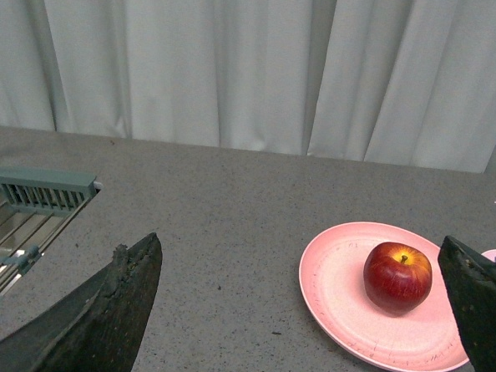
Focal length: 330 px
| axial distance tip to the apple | 19.9 cm |
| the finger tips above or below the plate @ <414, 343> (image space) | above |
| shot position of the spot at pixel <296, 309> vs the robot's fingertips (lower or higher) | lower |
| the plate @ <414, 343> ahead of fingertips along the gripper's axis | 15.9 cm |
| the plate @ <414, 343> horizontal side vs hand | right |
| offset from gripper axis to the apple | right by 13.9 cm / down by 20.7 cm |
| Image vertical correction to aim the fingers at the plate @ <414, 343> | down |
